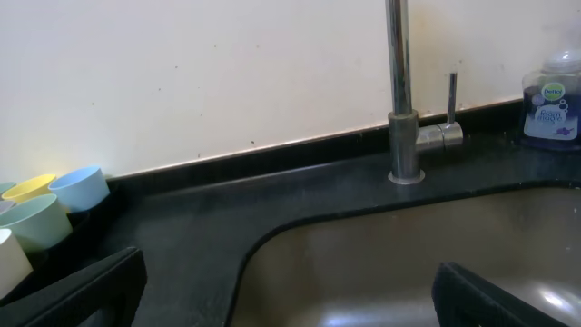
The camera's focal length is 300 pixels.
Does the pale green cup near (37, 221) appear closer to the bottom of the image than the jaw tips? No.
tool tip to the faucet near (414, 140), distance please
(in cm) Approximately 32.4 cm.
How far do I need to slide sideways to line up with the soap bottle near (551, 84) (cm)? Right 32.1 cm.
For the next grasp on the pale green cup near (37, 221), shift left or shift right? Left.
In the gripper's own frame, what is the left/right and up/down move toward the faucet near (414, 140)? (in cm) Right 15.2 cm, down 7.2 cm.
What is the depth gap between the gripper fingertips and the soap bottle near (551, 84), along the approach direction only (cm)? Approximately 30.9 cm.
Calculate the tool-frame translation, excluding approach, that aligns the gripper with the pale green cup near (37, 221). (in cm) Left 33.5 cm, down 17.1 cm.
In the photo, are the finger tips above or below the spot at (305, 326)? Above.
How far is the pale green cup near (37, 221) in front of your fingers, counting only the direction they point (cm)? Approximately 23.1 cm.
